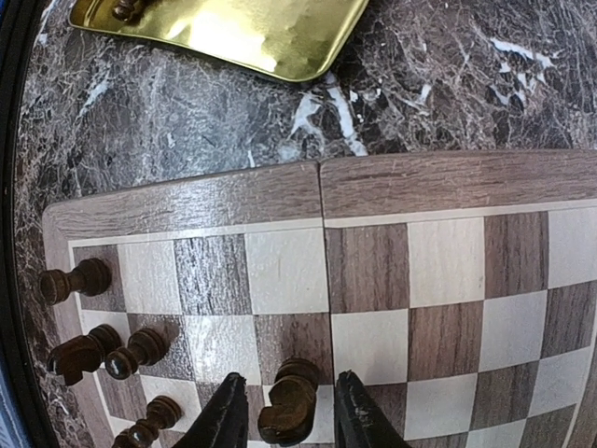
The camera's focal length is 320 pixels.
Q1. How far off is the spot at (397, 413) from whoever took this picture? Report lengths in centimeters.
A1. Approximately 10.8 cm.

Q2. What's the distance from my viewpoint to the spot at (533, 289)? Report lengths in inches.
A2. Approximately 3.8 in.

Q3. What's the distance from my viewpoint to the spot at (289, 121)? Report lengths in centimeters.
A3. Approximately 13.7 cm.

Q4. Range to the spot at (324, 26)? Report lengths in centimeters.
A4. Approximately 13.0 cm.

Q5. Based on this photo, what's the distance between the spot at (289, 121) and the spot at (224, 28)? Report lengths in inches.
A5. Approximately 2.4 in.

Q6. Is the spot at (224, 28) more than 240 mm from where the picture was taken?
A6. No.

